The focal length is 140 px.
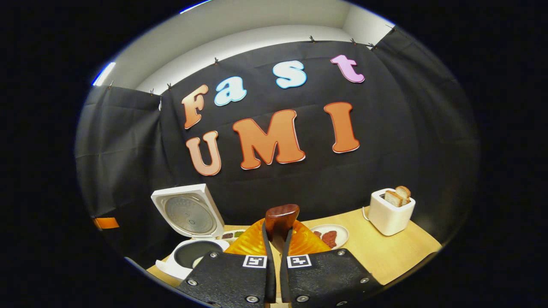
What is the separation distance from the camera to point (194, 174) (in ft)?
2.830

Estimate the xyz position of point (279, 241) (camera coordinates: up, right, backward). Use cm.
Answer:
(-8.9, 0.4, -10.6)

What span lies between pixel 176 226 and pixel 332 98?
983 mm

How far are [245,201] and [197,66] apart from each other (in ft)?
4.338

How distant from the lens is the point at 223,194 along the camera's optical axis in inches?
32.64

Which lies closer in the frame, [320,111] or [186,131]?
[320,111]

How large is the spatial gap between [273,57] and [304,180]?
0.896 metres

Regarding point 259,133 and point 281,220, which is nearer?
point 281,220

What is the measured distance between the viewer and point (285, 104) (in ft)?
2.261

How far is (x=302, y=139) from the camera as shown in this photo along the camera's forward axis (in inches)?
27.29

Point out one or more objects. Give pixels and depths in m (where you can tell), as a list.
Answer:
- dark brown wooden spoon (281, 220): 0.101 m
- white toaster (388, 212)

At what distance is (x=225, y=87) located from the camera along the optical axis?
2.452ft

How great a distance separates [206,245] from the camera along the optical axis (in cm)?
33.8

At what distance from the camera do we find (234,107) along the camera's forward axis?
2.443 ft

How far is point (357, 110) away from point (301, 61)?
18.53 inches

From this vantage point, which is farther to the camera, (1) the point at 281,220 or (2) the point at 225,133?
(2) the point at 225,133

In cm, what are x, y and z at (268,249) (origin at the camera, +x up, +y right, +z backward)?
(-7.5, -0.5, -7.7)

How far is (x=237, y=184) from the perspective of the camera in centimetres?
79.6
